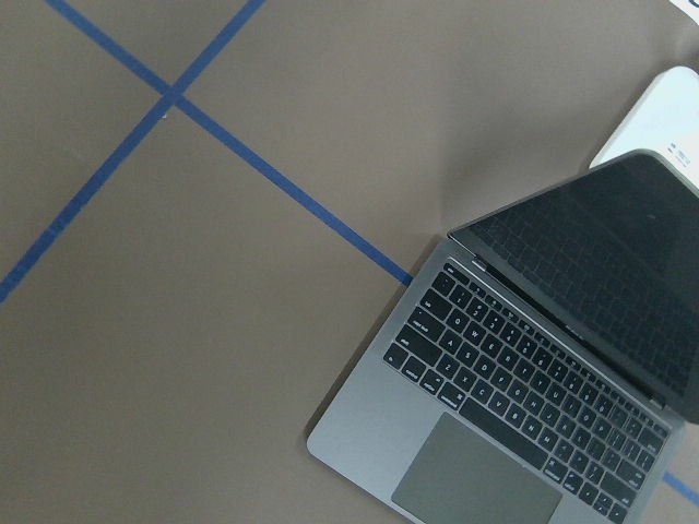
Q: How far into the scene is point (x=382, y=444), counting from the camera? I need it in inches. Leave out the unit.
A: 16.5
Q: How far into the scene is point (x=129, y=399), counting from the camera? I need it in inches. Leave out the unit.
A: 15.2
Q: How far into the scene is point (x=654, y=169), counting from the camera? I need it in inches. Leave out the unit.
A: 10.2
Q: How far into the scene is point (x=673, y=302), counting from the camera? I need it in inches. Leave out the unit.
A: 13.5
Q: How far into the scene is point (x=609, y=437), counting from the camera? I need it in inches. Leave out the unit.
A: 18.3
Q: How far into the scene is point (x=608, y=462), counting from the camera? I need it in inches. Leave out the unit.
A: 18.2
